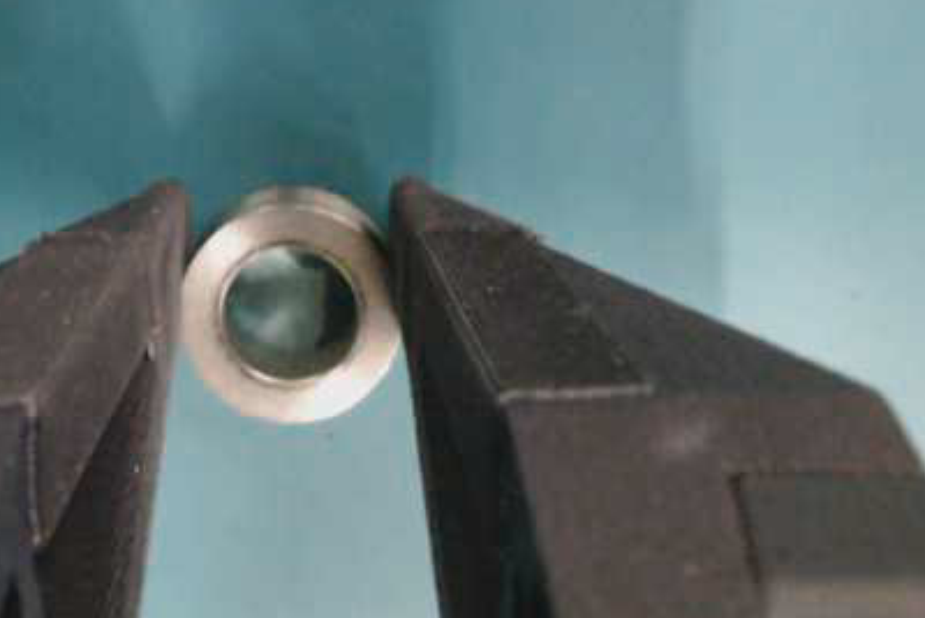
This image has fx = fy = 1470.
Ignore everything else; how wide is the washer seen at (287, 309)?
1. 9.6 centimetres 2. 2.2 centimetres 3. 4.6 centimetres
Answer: 2.
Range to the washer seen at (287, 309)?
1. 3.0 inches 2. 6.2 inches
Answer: 2.
